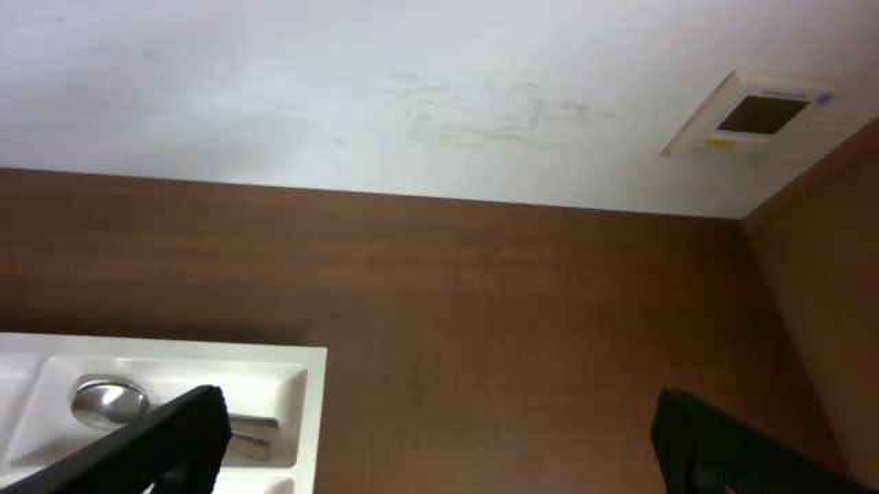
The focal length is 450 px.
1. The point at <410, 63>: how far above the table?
8.8 inches
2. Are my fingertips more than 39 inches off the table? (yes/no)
no
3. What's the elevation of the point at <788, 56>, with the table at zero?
11.3 inches
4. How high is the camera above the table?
20.4 inches
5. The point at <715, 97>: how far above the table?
9.1 inches
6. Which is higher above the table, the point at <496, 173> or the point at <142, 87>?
the point at <142, 87>
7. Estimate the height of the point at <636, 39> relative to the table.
11.1 inches
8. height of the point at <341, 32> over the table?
9.8 inches
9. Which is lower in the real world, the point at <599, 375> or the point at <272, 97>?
the point at <599, 375>
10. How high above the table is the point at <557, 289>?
0.0 inches
